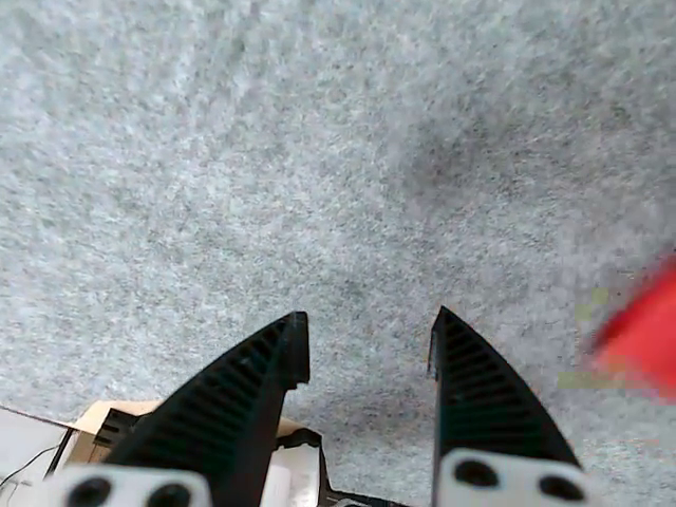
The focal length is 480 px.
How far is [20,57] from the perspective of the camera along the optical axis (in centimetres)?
13.7

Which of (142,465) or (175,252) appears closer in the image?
(142,465)

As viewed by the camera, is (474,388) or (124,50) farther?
(124,50)

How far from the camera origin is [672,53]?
0.404 ft

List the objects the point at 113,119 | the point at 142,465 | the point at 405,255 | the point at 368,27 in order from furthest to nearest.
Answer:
1. the point at 405,255
2. the point at 113,119
3. the point at 368,27
4. the point at 142,465

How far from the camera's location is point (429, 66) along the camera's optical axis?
0.427ft

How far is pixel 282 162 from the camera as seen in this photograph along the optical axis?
153 mm

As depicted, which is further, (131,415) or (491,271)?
(131,415)

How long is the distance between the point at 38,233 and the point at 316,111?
0.389 feet

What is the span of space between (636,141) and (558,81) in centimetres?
3.2

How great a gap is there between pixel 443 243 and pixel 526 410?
0.09 meters

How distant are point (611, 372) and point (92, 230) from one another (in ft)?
0.73

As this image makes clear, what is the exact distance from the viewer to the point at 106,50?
13.4 centimetres

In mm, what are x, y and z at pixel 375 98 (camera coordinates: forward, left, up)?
(137, -14, 43)

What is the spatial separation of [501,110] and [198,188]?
0.10m

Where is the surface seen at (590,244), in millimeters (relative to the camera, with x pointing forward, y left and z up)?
(167, -91, 2)

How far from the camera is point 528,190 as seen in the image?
6.07 inches

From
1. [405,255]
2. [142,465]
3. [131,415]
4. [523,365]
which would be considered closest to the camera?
[142,465]

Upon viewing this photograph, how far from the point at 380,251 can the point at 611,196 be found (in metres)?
0.08

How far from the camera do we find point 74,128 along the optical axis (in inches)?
5.95

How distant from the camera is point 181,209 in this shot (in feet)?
0.56

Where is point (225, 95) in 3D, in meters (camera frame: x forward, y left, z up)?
(0.140, 0.029, 0.045)

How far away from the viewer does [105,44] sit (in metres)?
0.13
